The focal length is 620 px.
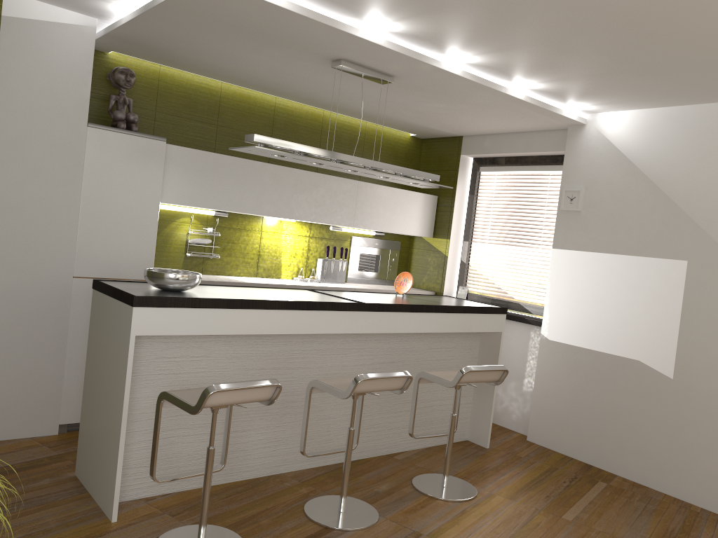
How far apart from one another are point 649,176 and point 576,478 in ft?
7.47

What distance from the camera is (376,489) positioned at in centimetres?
387

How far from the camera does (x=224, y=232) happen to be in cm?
527

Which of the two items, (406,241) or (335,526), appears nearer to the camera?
(335,526)

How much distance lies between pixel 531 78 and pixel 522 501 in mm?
2788

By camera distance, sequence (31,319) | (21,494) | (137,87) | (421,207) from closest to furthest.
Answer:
1. (21,494)
2. (31,319)
3. (137,87)
4. (421,207)

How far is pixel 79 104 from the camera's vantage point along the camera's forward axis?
401 centimetres

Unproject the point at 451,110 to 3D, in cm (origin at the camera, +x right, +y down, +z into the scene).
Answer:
(76, -130, 508)

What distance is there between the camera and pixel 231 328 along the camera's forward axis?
3.38 metres

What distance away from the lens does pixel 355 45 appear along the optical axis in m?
3.68

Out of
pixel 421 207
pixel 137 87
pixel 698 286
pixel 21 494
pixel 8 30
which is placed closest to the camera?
pixel 21 494

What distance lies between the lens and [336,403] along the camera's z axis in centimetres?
417

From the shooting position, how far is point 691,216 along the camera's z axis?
14.3ft

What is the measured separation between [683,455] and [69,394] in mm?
4223

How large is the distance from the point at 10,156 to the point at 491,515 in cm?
363

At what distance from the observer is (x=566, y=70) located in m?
3.95

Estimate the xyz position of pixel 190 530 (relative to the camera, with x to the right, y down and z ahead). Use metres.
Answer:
(-0.83, 1.29, 3.06)

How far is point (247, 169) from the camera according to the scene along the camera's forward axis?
4.98 m

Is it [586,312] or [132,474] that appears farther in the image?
[586,312]

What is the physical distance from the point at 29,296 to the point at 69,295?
0.24 m

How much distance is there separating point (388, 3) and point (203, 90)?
2.30m

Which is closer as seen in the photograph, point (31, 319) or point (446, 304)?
point (31, 319)

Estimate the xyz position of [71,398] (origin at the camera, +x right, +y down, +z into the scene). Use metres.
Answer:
(-1.94, 0.88, 4.19)
